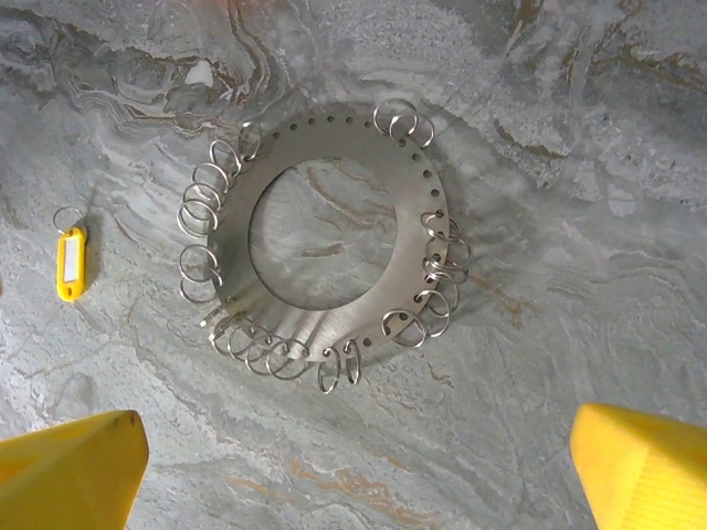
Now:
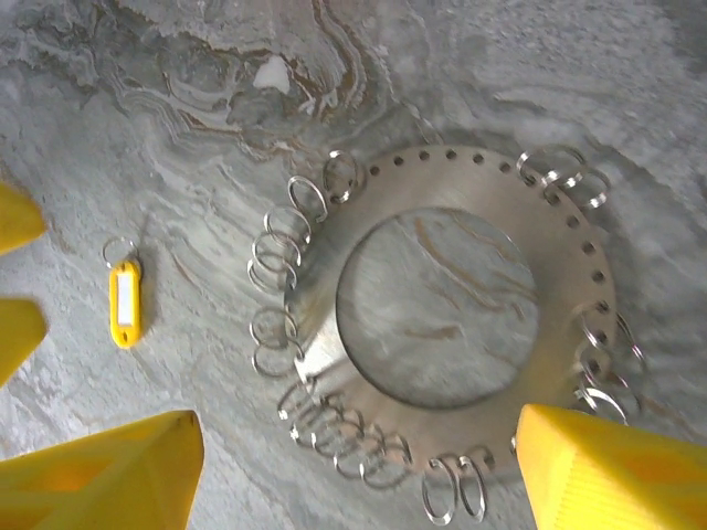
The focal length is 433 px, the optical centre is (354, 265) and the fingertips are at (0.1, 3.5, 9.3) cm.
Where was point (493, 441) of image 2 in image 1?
[370, 326]
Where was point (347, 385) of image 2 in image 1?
[258, 301]
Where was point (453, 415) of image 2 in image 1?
[339, 311]
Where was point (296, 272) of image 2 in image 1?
[217, 217]
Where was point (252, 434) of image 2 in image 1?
[180, 358]
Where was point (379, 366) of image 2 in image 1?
[282, 283]
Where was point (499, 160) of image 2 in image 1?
[364, 120]
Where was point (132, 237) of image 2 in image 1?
[80, 208]
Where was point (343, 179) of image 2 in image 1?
[253, 144]
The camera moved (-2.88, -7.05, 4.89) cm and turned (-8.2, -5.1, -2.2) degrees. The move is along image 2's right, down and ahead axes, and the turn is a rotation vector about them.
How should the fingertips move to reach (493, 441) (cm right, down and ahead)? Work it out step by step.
Same point in image 1: (370, 326)
Lens distortion: small
Without the rotation = (370, 326) rotated by (8.2, 5.1, 2.2) degrees = (407, 265)
Parallax in y = 265 - 441 = -176 px
Pixels from centre = 265 - 265 = 0 px
Depth = (focal length * move down - pixels from centre * move ahead) / parallax = (433 * (-7.05) - 0 * 4.89) / (-176) = (-3052.65 - 0) / (-176) = -3052.65 / (-176) = 17.3 cm
Right of the camera = (x - centre x) * depth / focal length = (493 - 354) * 17.3 / 433 = 5.6 cm
Down from the camera = (y - centre y) * depth / focal length = (441 - 265) * 17.3 / 433 = 7.0 cm
From the fingertips = (right, down, depth) - fingertips = (5.6, 7.0, 17.3) - (0.1, 3.5, 9.3) = (5.5, 3.5, 8.0) cm
Would the fingertips close on that exact spot? no
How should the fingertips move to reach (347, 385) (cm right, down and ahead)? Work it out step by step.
Same point in image 1: (258, 301)
Lens distortion: small
Without the rotation = (258, 301) rotated by (8.2, 5.1, 2.2) degrees = (298, 236)
Parallax in y = 236 - 385 = -149 px
Pixels from centre = 236 - 265 = -29 px
Depth = (focal length * move down - pixels from centre * move ahead) / parallax = (433 * (-7.05) - (-29) * 4.89) / (-149) = (-3052.65 - (-141.81)) / (-149) = -2910.84 / (-149) = 19.5 cm
Right of the camera = (x - centre x) * depth / focal length = (347 - 354) * 19.5 / 433 = -0.3 cm
Down from the camera = (y - centre y) * depth / focal length = (385 - 265) * 19.5 / 433 = 5.4 cm
From the fingertips = (right, down, depth) - fingertips = (-0.3, 5.4, 19.5) - (0.1, 3.5, 9.3) = (-0.4, 1.9, 10.2) cm
Would the fingertips close on that exact spot? no
